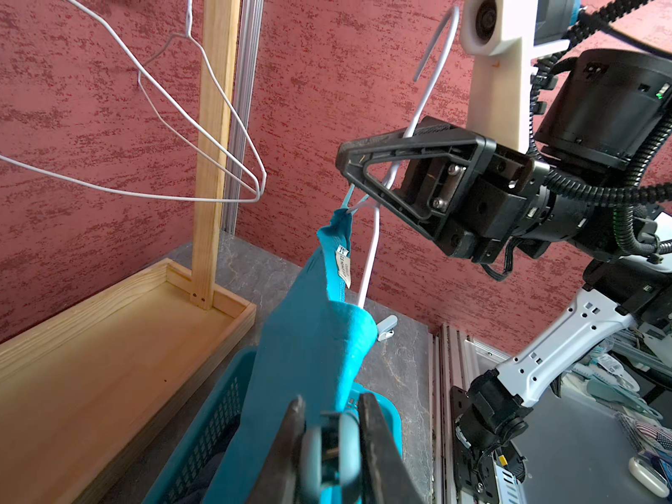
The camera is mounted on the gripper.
The point at <113, 216> and the point at <408, 318>: which of them is farther from the lens? Answer: point at <408, 318>
From the camera, how far is the point at <329, 178> (metres)? Answer: 0.777
Is it the point at <120, 364> or the point at <575, 440> that's farther from the camera? Answer: point at <575, 440>
Checking: how far is the point at <516, 373> from my camera right now (metres)? Answer: 0.464
how far is the point at <350, 400> from the point at <408, 318> in real life
In metres, please. Answer: 0.425
What distance separates the point at <350, 400> from the camera (metres)? Answer: 0.428
What's the 3D distance the point at <113, 216> to the point at <329, 178> (metres)? Answer: 0.492
